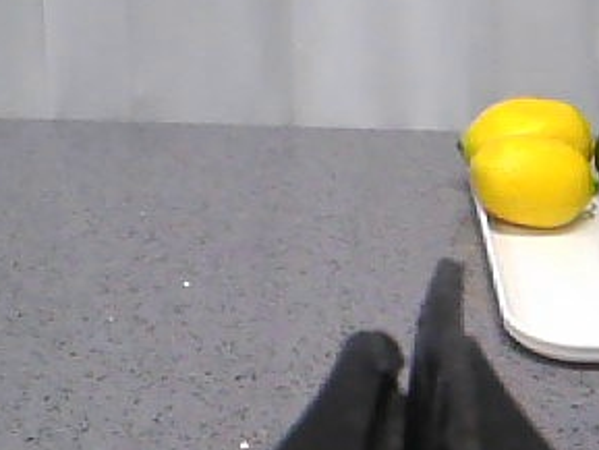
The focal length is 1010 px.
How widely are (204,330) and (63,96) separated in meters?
0.357

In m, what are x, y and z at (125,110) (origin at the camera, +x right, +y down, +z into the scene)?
(-0.134, -0.089, 0.807)

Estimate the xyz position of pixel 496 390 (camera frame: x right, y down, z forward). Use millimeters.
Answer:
(20, 17, 104)

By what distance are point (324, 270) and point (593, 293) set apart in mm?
149

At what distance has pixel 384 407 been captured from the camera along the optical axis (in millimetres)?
108

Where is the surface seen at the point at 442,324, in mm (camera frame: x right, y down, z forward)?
(17, 12, 122)

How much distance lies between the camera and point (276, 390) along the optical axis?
0.457 meters

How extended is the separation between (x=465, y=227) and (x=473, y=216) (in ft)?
0.056

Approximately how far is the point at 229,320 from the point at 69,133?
32.3 centimetres

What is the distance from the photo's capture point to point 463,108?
80.1 centimetres

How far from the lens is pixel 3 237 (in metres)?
0.611

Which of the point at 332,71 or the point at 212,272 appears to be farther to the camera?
the point at 332,71

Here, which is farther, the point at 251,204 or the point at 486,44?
the point at 486,44

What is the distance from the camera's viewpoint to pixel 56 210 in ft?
2.132

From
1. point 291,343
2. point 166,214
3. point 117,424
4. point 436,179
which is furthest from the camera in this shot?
point 436,179

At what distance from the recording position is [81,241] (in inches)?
23.92

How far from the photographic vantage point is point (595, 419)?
430 mm

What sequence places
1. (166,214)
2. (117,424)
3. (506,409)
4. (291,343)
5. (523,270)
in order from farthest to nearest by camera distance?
(166,214)
(523,270)
(291,343)
(117,424)
(506,409)

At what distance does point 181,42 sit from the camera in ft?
2.569

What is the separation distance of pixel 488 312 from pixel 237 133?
0.325 metres

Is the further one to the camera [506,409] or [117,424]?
[117,424]

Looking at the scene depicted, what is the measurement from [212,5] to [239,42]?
3.4 centimetres

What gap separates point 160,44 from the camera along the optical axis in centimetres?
78.4
